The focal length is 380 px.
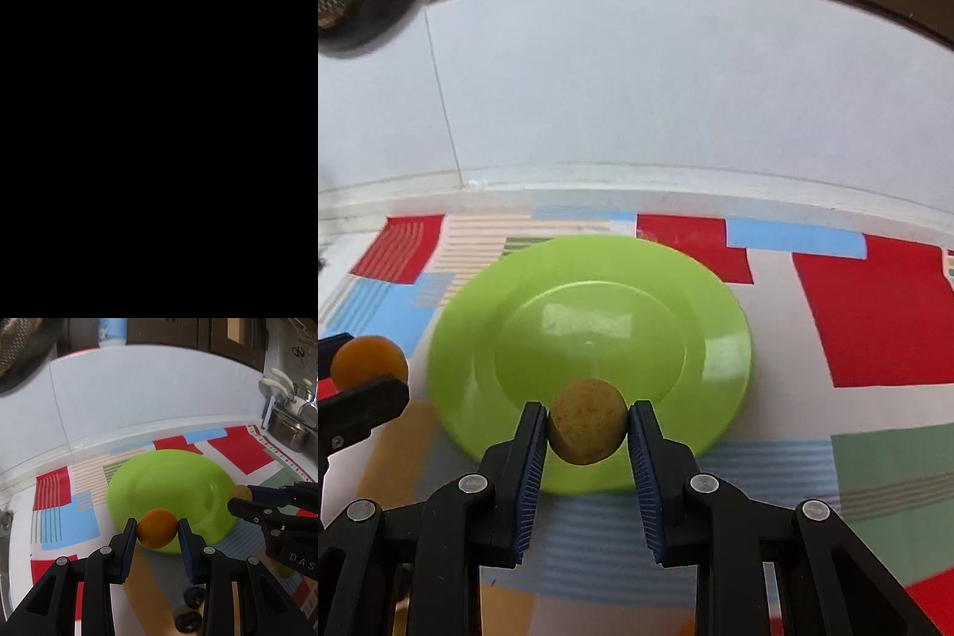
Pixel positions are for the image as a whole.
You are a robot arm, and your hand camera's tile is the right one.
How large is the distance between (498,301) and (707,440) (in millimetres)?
182

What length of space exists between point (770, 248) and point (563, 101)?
236 mm

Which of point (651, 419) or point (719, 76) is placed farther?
point (719, 76)

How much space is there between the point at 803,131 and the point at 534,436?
34.4cm

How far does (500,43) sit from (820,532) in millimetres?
374

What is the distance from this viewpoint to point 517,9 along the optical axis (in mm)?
229

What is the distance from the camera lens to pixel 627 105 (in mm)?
298

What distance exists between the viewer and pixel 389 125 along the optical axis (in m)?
0.302

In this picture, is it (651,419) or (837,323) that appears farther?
(837,323)

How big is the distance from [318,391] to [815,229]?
0.475 m

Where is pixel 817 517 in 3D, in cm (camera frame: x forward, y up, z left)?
(6.7, -4.3, -4.1)

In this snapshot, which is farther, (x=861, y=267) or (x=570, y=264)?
(x=861, y=267)

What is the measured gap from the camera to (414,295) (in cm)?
29.9

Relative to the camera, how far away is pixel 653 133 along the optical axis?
318mm

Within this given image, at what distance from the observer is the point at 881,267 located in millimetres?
330

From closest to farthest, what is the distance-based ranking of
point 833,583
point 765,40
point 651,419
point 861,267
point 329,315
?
point 833,583 → point 651,419 → point 765,40 → point 329,315 → point 861,267

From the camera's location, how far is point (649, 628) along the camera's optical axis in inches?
5.51

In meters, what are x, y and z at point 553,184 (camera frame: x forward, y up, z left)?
(0.354, 0.134, 0.080)

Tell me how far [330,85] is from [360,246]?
206mm

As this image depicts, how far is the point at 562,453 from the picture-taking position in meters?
0.113

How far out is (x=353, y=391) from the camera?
0.337ft

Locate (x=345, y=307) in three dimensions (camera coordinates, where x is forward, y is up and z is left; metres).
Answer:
(0.275, 0.009, 0.268)

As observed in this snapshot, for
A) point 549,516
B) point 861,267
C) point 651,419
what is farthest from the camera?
point 861,267
